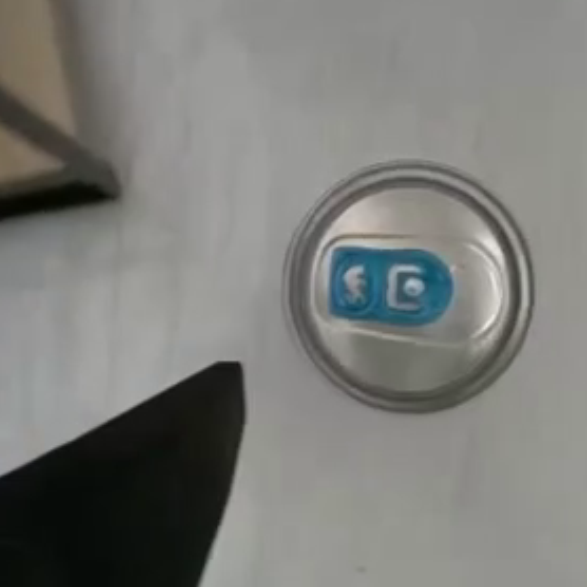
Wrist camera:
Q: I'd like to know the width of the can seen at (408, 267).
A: 10.0 centimetres.
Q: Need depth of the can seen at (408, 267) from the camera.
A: 27.1 centimetres.
